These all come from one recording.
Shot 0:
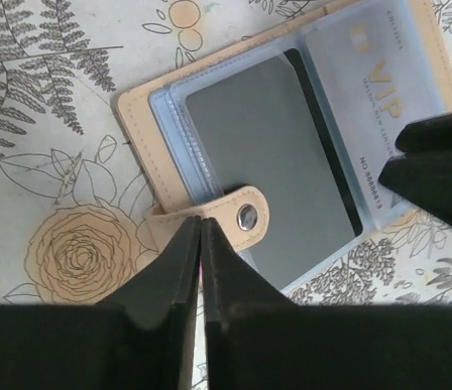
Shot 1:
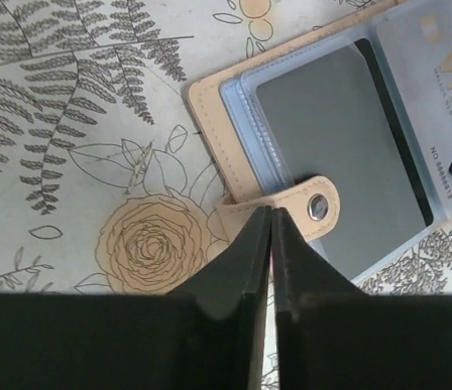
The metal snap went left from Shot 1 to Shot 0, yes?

Yes

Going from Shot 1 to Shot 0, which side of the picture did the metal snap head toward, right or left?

Left

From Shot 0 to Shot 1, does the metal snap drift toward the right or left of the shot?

Right

